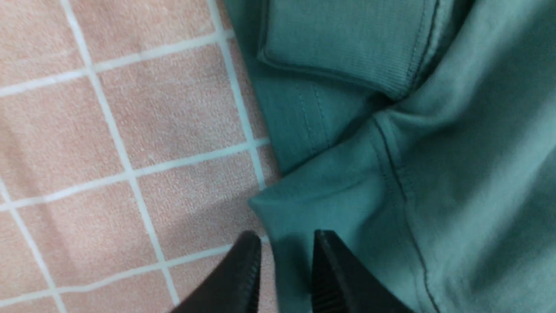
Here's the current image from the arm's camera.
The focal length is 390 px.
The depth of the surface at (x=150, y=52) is 13.6 cm.
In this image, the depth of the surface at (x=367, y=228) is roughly 14.8 cm.
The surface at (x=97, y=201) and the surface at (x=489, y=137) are 14.4 cm apart.
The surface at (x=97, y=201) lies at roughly 15.1 cm from the camera.
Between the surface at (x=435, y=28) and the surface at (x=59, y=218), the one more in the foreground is the surface at (x=435, y=28).
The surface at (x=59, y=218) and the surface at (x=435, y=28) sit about 15.1 cm from each other.
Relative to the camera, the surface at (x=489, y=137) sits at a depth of 13.4 cm.
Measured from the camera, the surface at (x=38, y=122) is 14.0 cm away.
